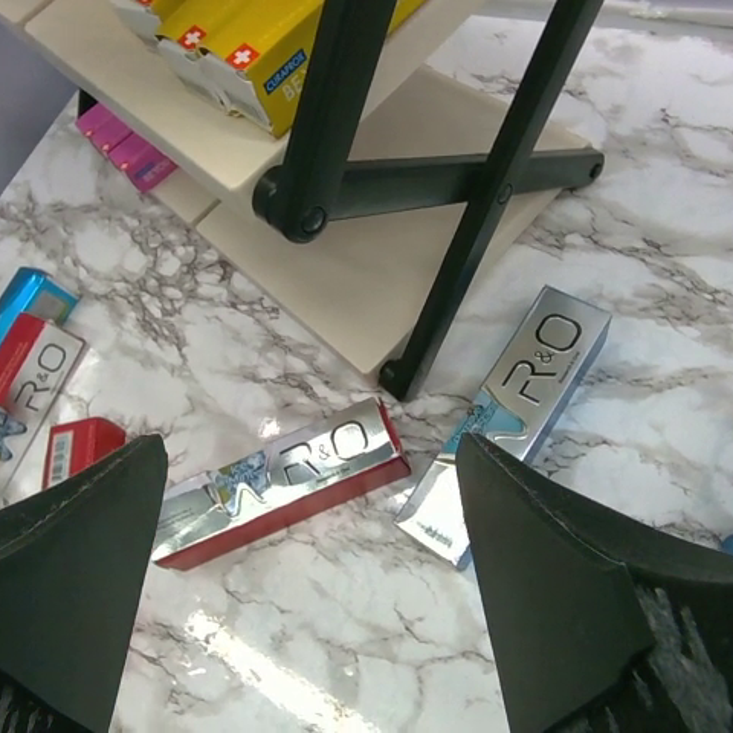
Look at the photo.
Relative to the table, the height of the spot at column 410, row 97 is 2.8 cm.
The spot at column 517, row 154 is 13.5 cm above the table.
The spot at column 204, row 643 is 0.0 cm above the table.
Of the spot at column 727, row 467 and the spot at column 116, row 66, the spot at column 116, row 66 is higher.
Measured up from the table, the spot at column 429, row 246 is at 2.7 cm.
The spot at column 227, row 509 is 4.1 cm above the table.
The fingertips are 27.3 cm off the table.
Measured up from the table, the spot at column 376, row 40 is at 27.4 cm.
